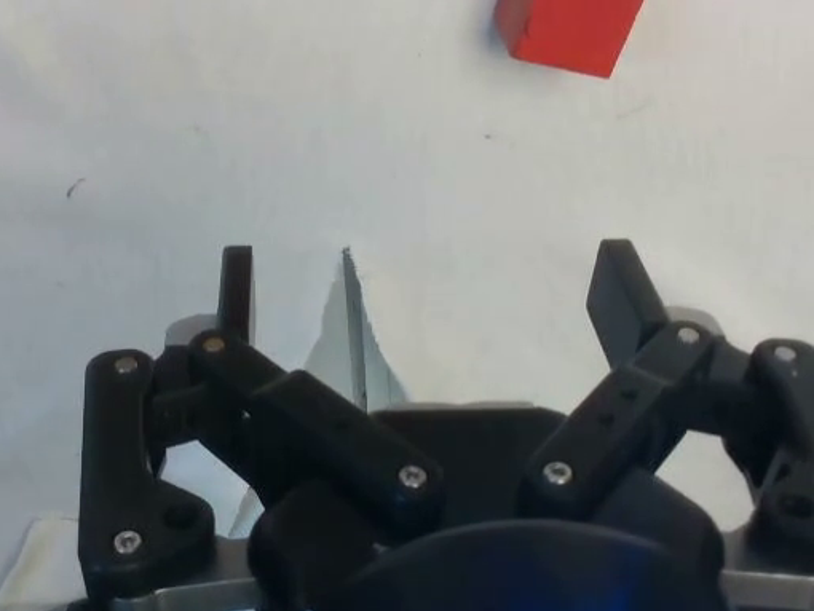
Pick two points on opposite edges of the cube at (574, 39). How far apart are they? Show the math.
Real span ≈ 5.7 cm
Edge pixels: (498, 39), (628, 39)
Span in pixels = 628 - 498 = 130 px
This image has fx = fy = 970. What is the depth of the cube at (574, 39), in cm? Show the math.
Depth = focal length × real span / span in pixels = 970 × 5.7 / 130 = 42.5 cm
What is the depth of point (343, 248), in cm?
56.5
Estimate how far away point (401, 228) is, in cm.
55.8
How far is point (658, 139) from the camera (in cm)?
52.3
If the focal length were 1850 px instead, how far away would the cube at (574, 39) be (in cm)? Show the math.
Depth = focal length × real span / span in pixels = 1850 × 5.7 / 130 = 81.1 cm
